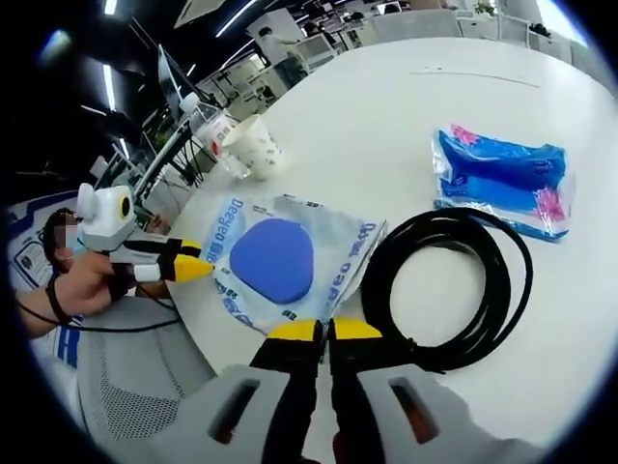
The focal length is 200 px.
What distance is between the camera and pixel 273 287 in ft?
0.559

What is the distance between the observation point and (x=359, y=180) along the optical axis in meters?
0.202

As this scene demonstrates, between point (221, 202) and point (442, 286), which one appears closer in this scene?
point (442, 286)

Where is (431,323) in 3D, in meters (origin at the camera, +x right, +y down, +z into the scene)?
(0.071, 0.061, 0.104)

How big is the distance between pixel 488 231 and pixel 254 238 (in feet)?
0.706

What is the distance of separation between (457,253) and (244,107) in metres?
4.965

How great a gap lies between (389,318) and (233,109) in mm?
5135

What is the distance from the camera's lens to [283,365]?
0.203ft

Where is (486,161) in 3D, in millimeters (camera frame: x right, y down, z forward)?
(132, -51, 115)

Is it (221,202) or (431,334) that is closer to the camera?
(431,334)

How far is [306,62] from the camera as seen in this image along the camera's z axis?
225.3 cm

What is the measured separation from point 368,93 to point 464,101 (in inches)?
7.33

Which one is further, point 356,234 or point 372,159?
point 372,159

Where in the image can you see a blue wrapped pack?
(507, 179)

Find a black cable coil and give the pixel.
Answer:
(449, 290)

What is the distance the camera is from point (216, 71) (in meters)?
3.528

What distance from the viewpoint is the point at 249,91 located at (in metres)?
3.710

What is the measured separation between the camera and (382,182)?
18.7 cm

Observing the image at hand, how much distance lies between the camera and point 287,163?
0.290 meters
